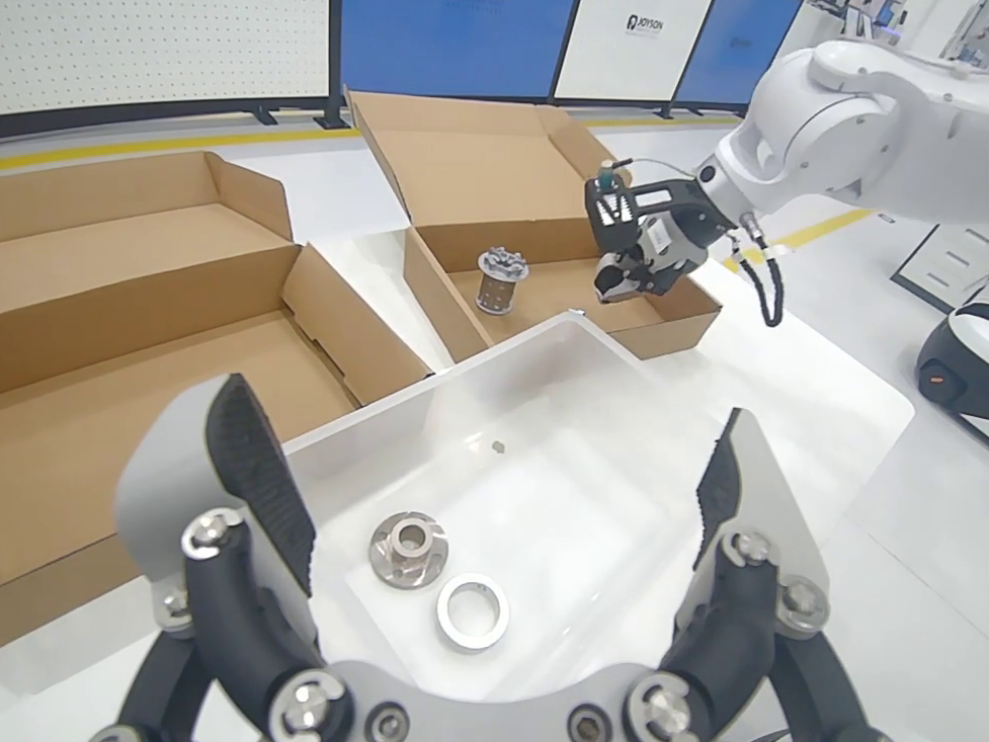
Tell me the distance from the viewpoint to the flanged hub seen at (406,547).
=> 35.6 cm.
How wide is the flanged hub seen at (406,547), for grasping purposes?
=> 5.7 cm.
